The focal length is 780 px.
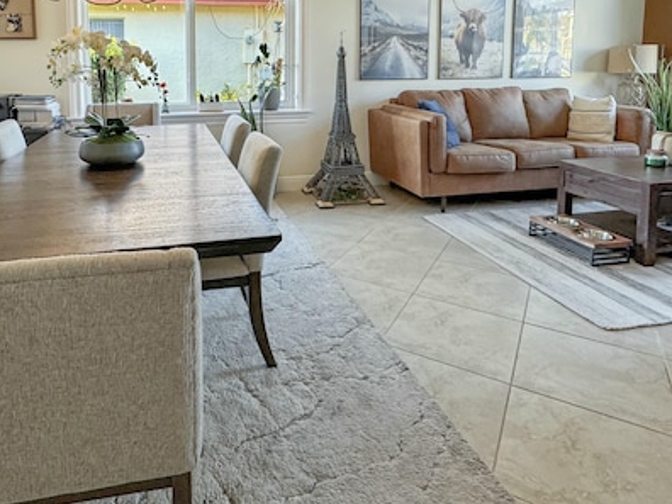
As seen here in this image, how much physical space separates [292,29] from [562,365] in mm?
4673

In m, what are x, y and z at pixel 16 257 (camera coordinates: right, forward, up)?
(-0.68, 1.74, -0.01)

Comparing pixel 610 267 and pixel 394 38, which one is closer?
pixel 610 267

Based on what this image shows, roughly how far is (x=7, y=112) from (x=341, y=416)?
4.36 meters

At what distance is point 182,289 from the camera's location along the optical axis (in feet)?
4.20

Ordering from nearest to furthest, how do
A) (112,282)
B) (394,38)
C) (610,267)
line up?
(112,282) < (610,267) < (394,38)

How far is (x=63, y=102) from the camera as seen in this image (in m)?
6.42

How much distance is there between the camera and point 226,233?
1.93 m

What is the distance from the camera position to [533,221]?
4.90m

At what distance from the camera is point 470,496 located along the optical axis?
2.00m

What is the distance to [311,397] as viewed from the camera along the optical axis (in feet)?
8.64

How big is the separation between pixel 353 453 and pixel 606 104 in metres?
5.12

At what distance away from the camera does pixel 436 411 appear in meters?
2.51

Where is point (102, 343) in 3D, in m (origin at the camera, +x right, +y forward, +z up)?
(-0.37, 1.27, -0.15)

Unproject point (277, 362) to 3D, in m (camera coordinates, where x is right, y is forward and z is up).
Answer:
(-0.22, 2.95, -0.42)

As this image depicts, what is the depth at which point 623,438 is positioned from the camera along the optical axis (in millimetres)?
2309

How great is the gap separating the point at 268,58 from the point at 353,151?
1.19 m

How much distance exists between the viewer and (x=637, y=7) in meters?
7.29

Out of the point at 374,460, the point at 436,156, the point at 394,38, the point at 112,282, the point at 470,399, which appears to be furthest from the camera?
the point at 394,38

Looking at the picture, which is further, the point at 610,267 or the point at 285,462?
the point at 610,267

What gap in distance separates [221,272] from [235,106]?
4.26 metres

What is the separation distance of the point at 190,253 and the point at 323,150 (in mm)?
5693
